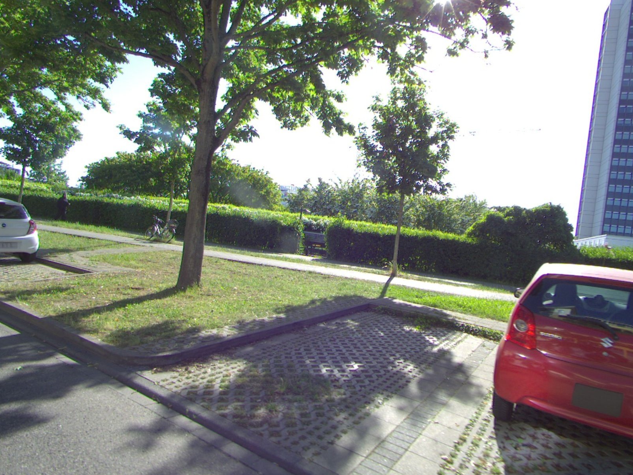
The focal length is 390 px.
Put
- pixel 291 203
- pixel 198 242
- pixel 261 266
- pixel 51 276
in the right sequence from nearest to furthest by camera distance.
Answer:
pixel 198 242, pixel 51 276, pixel 261 266, pixel 291 203

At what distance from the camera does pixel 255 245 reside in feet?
64.1

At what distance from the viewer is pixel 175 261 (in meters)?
11.8

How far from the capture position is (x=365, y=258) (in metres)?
17.2

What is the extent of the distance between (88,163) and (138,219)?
102ft

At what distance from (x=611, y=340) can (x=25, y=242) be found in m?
11.2

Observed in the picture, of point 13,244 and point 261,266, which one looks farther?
point 261,266

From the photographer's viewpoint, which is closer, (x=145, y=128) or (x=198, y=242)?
(x=198, y=242)

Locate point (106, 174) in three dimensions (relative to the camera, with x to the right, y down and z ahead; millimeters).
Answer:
(-21926, -6347, 42339)

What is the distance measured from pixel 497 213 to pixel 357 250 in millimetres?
6182

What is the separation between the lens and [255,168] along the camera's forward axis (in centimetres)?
4435

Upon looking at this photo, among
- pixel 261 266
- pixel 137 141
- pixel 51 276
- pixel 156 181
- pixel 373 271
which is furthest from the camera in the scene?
pixel 156 181

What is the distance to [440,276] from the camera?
1462cm

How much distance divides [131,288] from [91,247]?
6.86 meters

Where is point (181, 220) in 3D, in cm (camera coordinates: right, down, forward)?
(-714, -87, 2125)

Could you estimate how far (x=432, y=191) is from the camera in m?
12.0

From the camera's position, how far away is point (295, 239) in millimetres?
19733

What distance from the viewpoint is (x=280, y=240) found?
756 inches

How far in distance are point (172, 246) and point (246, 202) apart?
79.5 feet

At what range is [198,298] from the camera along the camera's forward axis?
7.16m

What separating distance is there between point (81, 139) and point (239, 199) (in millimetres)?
24990

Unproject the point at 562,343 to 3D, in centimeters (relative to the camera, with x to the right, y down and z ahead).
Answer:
(199, 82, 304)

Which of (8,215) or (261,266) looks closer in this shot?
(8,215)
